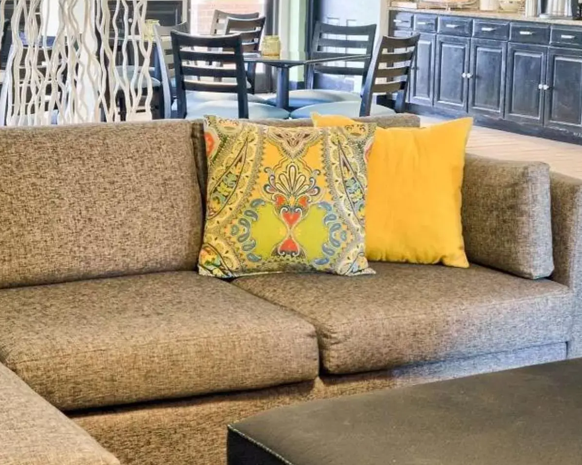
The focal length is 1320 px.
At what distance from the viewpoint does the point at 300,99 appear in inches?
283

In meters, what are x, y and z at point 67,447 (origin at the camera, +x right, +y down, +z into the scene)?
(-0.37, 0.36, 2.20)

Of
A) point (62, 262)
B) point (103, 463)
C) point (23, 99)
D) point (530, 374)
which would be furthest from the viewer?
point (23, 99)

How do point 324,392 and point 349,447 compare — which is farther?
point 324,392

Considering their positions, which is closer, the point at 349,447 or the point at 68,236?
the point at 349,447

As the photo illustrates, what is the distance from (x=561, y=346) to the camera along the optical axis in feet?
11.5

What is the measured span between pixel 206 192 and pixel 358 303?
1.93 ft

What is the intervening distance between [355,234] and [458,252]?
1.04 feet

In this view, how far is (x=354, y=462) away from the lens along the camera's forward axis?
2221 millimetres

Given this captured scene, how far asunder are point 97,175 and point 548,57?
21.9 feet

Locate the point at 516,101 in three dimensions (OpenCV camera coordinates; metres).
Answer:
(1.63, -0.96, 9.85)

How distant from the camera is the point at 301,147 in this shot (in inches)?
137

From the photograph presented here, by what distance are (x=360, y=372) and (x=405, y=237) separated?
555mm

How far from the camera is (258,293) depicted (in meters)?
3.28

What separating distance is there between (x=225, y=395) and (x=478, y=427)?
772 millimetres

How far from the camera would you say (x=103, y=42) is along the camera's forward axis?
14.3ft

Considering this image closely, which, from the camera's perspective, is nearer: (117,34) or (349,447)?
(349,447)

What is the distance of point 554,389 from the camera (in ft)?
8.54

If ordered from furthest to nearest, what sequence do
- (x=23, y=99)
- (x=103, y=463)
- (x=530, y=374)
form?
(x=23, y=99) > (x=530, y=374) > (x=103, y=463)

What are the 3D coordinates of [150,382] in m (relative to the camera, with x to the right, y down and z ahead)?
(-0.30, 0.32, 2.84)

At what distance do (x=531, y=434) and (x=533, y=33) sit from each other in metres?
7.63

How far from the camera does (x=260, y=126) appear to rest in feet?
11.8

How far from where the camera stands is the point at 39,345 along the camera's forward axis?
2.76 meters
